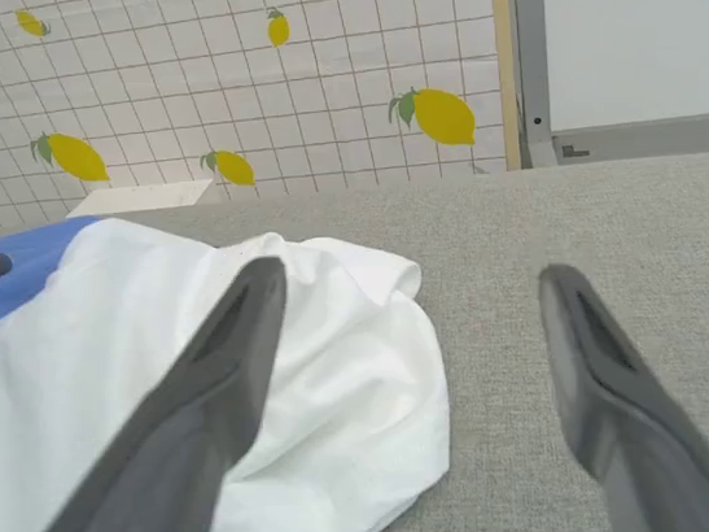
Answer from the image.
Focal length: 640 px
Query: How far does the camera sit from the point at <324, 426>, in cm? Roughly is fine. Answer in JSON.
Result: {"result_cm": 24}
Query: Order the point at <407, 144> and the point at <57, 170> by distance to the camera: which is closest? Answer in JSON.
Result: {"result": "point at <407, 144>"}
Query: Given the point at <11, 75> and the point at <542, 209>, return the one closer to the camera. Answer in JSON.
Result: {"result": "point at <542, 209>"}
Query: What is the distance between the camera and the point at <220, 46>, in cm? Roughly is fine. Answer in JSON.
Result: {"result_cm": 90}
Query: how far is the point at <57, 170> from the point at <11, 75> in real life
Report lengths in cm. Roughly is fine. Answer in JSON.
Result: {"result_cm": 17}
